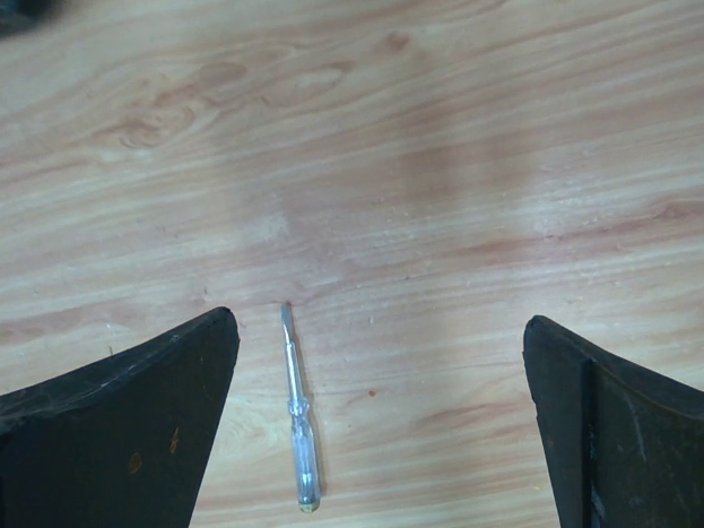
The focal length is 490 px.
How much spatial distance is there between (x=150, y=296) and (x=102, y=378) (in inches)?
8.59

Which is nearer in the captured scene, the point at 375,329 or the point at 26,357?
the point at 375,329

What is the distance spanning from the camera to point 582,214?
23.7 centimetres

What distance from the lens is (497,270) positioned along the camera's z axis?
0.253 metres

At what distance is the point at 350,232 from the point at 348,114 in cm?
6.1

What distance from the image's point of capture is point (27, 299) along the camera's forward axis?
320mm

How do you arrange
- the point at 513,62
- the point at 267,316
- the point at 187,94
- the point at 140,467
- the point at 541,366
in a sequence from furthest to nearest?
the point at 267,316
the point at 187,94
the point at 513,62
the point at 541,366
the point at 140,467

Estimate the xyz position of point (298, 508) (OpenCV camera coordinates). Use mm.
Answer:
(-34, 159, 319)

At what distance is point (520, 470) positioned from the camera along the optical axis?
0.916 feet

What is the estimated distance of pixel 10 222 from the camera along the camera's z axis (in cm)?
30.8

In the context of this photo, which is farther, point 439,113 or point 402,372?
point 402,372

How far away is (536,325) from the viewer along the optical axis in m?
0.131

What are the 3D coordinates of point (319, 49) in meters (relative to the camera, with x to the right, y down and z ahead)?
(-0.016, -0.108, 0.244)

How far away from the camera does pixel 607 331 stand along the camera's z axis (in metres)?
0.248

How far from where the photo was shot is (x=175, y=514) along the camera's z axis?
11.2 centimetres

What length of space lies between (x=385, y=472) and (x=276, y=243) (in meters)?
0.155

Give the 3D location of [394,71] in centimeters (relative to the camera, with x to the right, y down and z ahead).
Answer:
(2.2, -9.6, 23.9)

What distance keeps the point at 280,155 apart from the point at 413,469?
0.201 metres

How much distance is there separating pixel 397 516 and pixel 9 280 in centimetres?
28.3

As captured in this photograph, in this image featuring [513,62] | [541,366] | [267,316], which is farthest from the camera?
[267,316]

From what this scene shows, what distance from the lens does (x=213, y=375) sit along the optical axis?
13.3 centimetres

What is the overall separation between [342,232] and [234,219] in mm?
62

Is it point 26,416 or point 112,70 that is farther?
point 112,70
